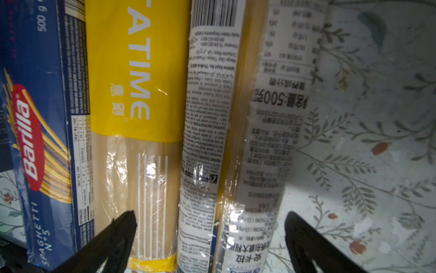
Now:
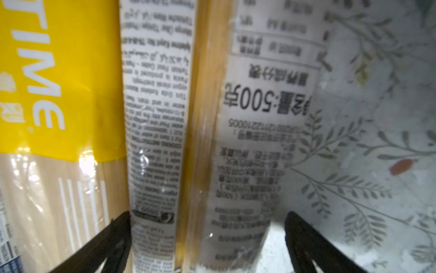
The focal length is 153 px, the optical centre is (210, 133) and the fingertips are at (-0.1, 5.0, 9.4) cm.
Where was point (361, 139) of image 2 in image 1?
[348, 128]
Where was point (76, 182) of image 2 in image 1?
[150, 156]
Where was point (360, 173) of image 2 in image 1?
[350, 153]
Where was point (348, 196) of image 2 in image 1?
[343, 172]
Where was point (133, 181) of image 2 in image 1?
[192, 153]
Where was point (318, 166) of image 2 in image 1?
[318, 149]
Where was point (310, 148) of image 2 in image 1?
[311, 135]
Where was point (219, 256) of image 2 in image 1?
[248, 209]
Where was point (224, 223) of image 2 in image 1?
[253, 182]
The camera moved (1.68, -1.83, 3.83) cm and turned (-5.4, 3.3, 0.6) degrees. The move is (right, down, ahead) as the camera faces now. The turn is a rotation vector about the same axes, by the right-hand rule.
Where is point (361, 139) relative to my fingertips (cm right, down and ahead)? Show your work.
Match in image 1: (348, 128)
Lens distortion: small
Without the rotation = (348, 128) rotated by (5.4, -3.3, -0.6) degrees = (334, 113)
Shift in x = 334 - 361 = -27 px
Pixels from centre = 334 - 210 = 124 px
Depth = (focal length × move right - pixels from centre × move ahead) / shift = (153 × 1.68 - 124 × 3.83) / (-27) = (257.04 - 474.92) / (-27) = -217.88 / (-27) = 8.1 cm
Right of the camera = (x - centre x) × depth / focal length = (361 - 210) × 8.1 / 153 = 8.0 cm
Down from the camera = (y - centre y) × depth / focal length = (139 - 133) × 8.1 / 153 = 0.3 cm
Offset = (right, down, depth) - fingertips = (8.0, 0.3, 8.1) - (-0.1, 5.0, 9.4) = (8.1, -4.7, -1.3) cm
Between the fingers? no
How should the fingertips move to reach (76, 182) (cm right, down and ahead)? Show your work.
Match in image 1: (150, 156)
Lens distortion: small
Without the rotation = (150, 156) rotated by (5.4, -3.3, -0.6) degrees = (140, 142)
Shift in x = 140 - 76 = 64 px
Pixels from centre = 140 - 210 = -70 px
Depth = (focal length × move right - pixels from centre × move ahead) / shift = (153 × 1.68 - (-70) × 3.83) / 64 = (257.04 - (-268.1)) / 64 = 525.14 / 64 = 8.2 cm
Right of the camera = (x - centre x) × depth / focal length = (76 - 210) × 8.2 / 153 = -7.2 cm
Down from the camera = (y - centre y) × depth / focal length = (182 - 133) × 8.2 / 153 = 2.6 cm
Offset = (right, down, depth) - fingertips = (-7.2, 2.6, 8.2) - (-0.1, 5.0, 9.4) = (-7.1, -2.4, -1.2) cm
Between the fingers? no
